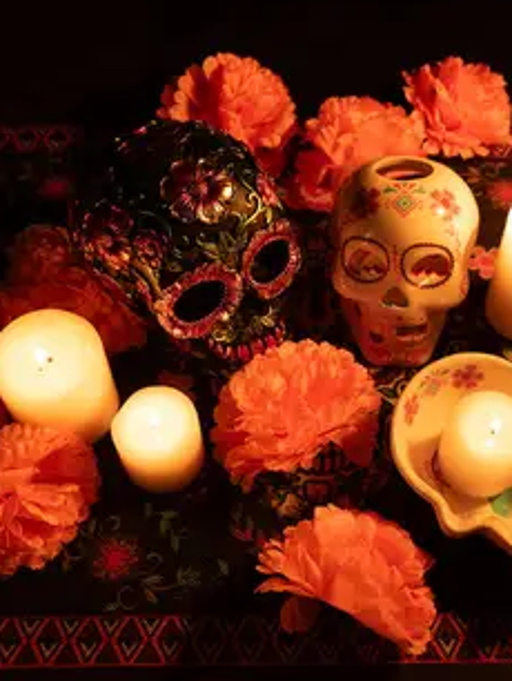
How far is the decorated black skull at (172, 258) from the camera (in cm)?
74.6
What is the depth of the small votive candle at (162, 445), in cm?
79.0
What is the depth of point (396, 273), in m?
0.774
